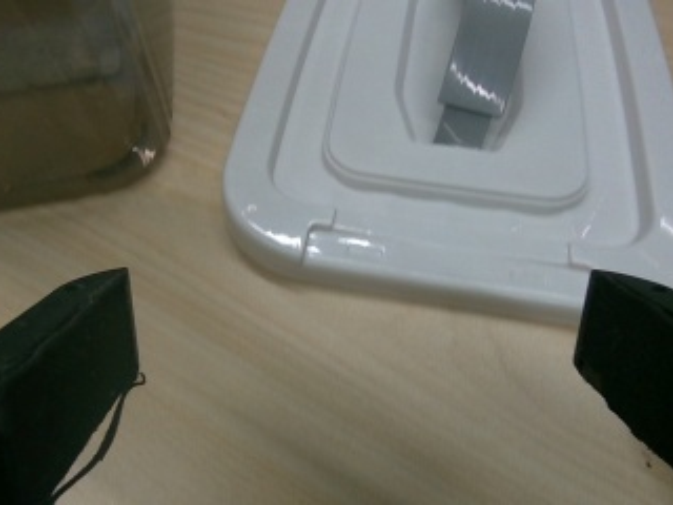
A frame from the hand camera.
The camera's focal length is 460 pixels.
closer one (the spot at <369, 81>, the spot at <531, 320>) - The spot at <531, 320>.
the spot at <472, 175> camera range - 176 millimeters.
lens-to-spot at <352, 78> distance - 206 millimeters.
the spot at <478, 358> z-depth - 146 millimeters.
